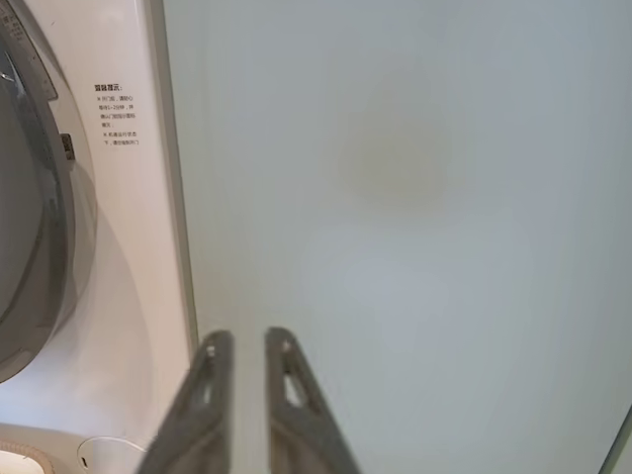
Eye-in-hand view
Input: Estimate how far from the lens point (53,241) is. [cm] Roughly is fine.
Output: 38 cm
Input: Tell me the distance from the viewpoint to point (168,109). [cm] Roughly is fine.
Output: 38 cm
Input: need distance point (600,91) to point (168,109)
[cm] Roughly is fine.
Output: 31 cm
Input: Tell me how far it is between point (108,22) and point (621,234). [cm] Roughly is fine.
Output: 42 cm
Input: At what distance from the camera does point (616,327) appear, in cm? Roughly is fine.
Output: 45 cm
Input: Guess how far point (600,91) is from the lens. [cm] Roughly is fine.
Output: 37 cm
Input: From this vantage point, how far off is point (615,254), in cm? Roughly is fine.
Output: 42 cm
